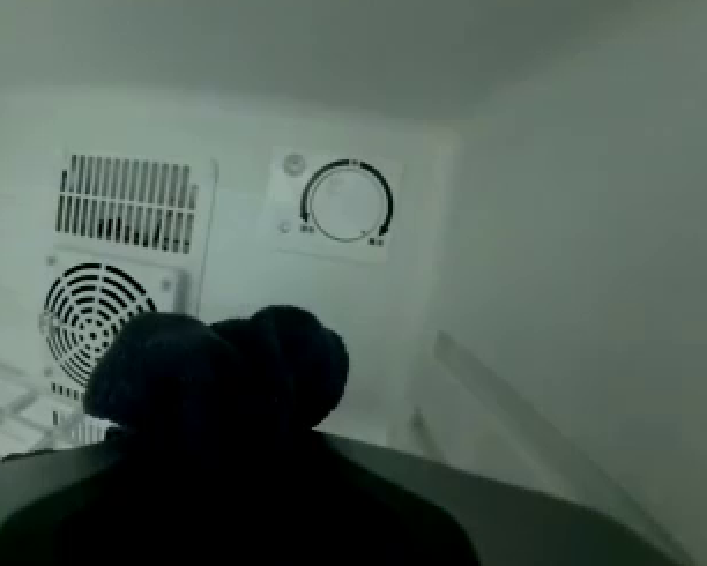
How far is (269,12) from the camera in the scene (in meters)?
0.09

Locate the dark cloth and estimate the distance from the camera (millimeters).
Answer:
(220, 382), 80 millimeters

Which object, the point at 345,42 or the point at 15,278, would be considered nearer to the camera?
the point at 345,42

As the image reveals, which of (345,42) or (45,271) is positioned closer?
(345,42)

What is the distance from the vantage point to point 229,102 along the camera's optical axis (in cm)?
15.2

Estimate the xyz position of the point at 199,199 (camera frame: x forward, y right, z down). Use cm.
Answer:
(16.2, -7.7, -4.3)

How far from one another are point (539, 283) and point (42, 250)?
0.794 feet

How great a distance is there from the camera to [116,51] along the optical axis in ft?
0.34

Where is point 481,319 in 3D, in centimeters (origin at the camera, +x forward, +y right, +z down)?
(13.7, 4.9, 1.4)

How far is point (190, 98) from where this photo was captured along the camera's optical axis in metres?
0.15

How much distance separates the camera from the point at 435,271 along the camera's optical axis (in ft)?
0.59

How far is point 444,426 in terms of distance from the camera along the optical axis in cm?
14.6

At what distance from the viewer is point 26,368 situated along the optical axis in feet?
0.53

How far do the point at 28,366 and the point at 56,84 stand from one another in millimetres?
181

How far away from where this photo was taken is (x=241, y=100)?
0.496ft

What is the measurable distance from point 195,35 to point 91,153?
0.334ft

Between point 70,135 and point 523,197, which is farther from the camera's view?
point 70,135

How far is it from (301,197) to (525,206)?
99mm
